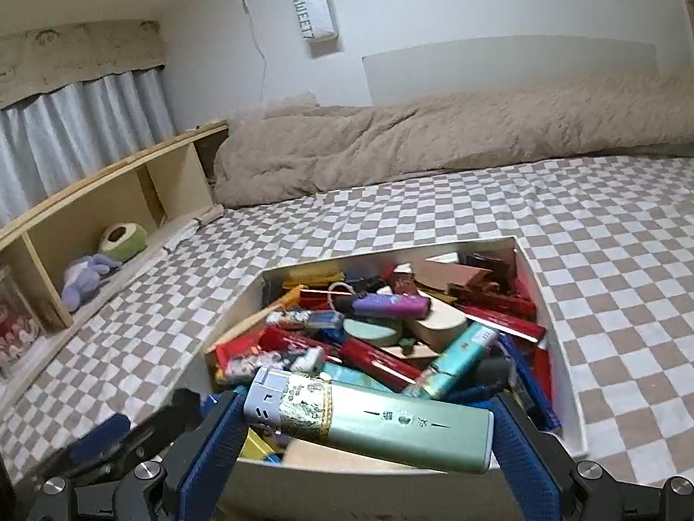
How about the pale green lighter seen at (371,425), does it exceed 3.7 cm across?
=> no
